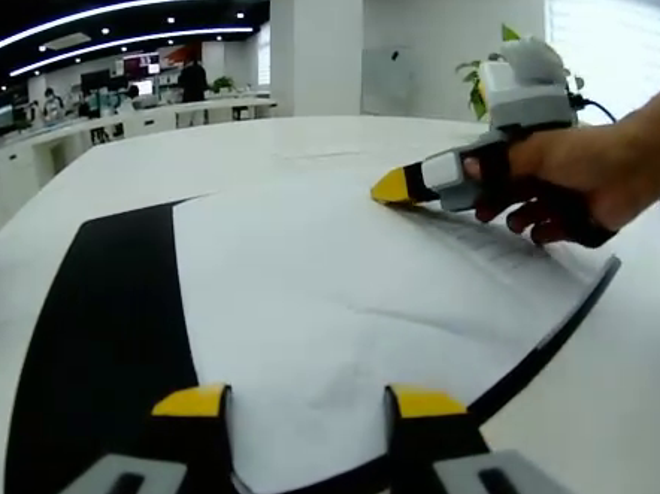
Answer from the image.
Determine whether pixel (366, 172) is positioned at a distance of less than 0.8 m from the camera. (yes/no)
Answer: Yes.
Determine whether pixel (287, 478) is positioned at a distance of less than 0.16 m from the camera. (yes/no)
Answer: Yes.
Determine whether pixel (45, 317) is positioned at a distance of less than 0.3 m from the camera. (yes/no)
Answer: Yes.
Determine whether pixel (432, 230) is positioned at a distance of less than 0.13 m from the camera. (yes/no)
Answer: No.
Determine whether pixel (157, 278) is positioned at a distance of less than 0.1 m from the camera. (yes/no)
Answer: No.
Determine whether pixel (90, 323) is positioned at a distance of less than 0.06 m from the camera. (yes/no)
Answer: No.
